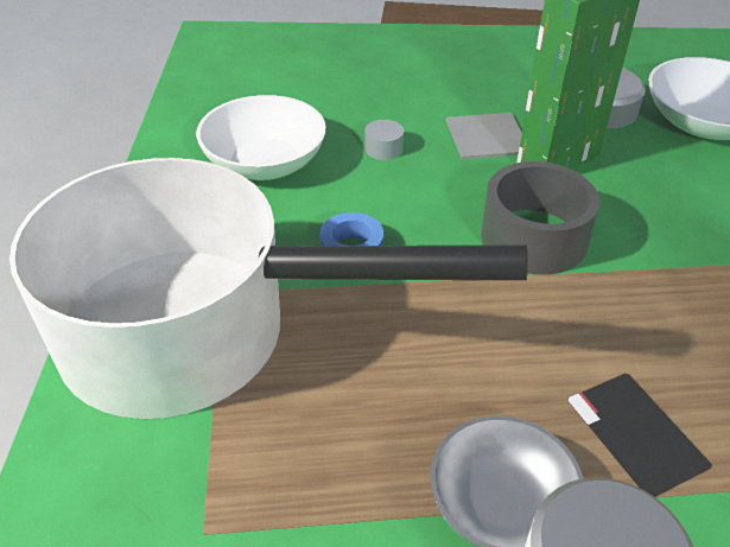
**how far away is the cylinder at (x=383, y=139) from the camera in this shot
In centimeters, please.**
72.2 centimetres

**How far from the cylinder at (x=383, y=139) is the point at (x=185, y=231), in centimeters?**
21.6 centimetres

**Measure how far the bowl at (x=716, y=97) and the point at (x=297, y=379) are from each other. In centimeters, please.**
56.9 centimetres

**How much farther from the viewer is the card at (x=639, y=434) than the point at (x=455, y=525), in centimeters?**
7.3 centimetres

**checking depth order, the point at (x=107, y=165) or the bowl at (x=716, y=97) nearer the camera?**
The bowl at (x=716, y=97)

